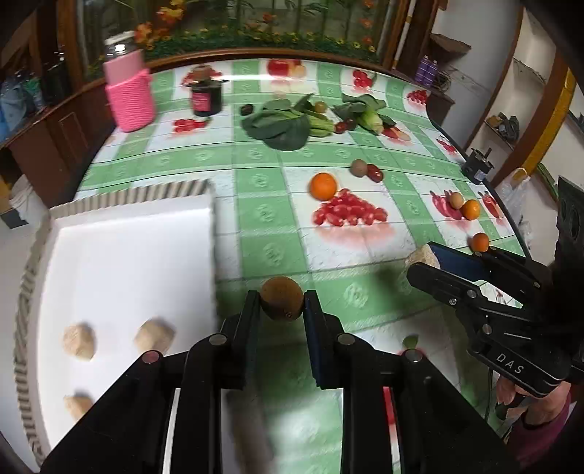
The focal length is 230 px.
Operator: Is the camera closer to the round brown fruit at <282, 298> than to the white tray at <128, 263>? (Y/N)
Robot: Y.
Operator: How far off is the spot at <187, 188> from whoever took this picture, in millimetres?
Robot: Around 194mm.
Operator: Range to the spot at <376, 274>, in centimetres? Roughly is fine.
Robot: Around 20cm.
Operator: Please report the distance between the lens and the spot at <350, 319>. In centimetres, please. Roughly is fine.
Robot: Around 18cm.
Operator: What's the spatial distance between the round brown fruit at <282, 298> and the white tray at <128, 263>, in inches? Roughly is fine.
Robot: Around 6in.
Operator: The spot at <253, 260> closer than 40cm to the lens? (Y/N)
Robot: Y.
